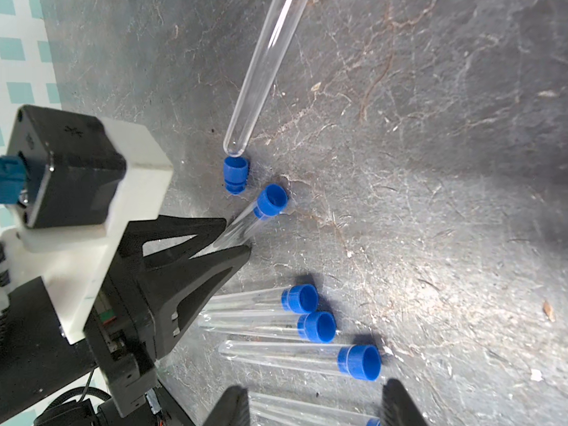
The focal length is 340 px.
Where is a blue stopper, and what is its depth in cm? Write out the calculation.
Pixel: (235, 164)
Edge pixels: (235, 156), (235, 194)
Apparent size = 194 - 156 = 38 px
Actual size ~ 2.3 cm
Distance = focal length * actual size / apparent size = 340 * 2.3 / 38 = 20.6 cm
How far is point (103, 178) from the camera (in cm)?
11.9
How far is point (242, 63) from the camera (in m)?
0.203
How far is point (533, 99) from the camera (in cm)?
10.9
